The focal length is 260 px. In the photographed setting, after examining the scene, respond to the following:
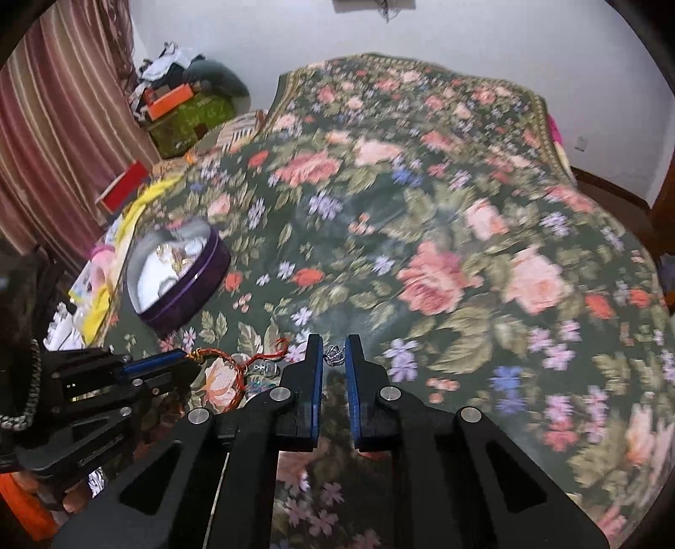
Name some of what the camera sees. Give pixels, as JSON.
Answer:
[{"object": "small silver ring", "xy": [334, 354]}]

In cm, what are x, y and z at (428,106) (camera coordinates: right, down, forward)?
(20.3, -36.9, 46.4)

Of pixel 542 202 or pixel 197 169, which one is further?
pixel 197 169

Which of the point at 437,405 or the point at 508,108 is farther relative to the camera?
the point at 508,108

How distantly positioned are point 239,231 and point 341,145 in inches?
5.53

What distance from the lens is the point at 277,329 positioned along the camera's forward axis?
167mm

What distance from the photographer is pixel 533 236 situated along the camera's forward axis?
0.144m

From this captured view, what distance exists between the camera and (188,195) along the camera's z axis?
0.285m

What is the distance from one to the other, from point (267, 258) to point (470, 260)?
0.155 m

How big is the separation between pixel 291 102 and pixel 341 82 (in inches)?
5.73

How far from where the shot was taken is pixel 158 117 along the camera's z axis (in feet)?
3.446

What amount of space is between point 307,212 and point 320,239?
2.7cm

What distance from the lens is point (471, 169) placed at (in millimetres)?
198

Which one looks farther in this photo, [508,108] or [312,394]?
[508,108]

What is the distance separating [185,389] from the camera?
14.5cm

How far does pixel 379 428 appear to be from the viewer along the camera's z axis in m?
0.067

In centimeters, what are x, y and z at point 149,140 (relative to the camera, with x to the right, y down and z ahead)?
(-123.0, -89.7, 122.8)

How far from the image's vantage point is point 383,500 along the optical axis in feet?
0.285
